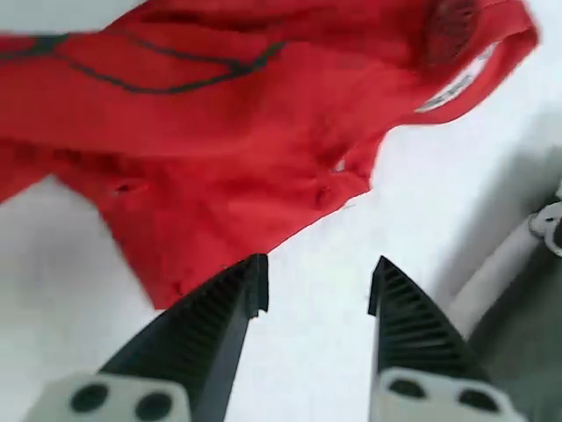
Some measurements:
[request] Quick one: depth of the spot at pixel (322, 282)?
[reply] ~23.6 cm.
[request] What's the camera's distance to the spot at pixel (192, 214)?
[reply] ~22.5 cm.
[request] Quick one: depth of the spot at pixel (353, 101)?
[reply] ~21.4 cm.
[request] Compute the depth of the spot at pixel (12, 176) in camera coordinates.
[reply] ~21.4 cm.
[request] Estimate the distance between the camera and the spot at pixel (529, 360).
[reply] ~20.3 cm.
